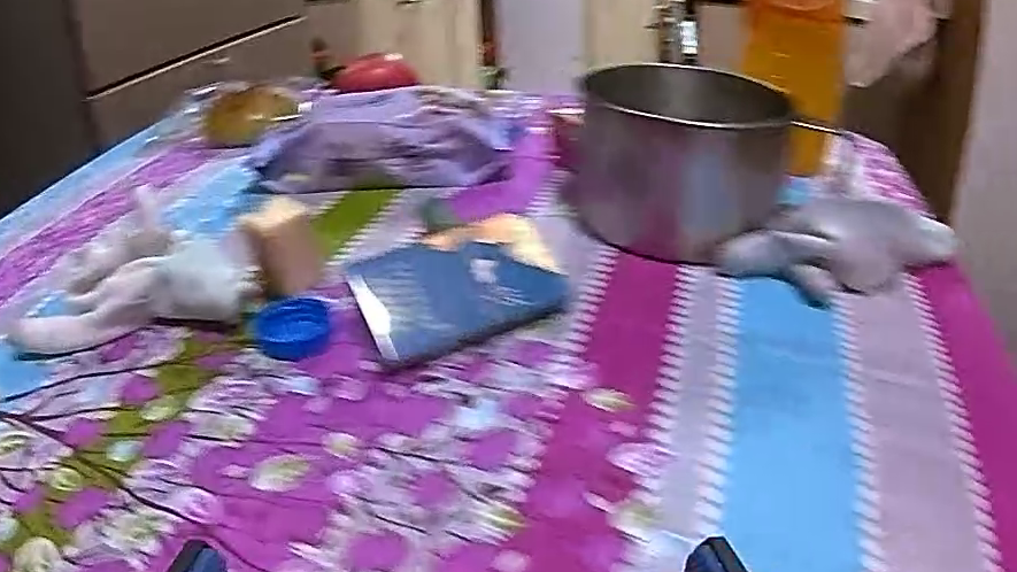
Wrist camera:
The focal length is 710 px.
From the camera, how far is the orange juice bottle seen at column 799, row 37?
0.438 m
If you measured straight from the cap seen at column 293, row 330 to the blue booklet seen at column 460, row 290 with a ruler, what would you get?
0.088 m
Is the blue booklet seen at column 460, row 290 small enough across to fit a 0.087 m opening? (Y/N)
Y
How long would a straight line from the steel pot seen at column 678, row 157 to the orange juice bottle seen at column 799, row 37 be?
0.204 m
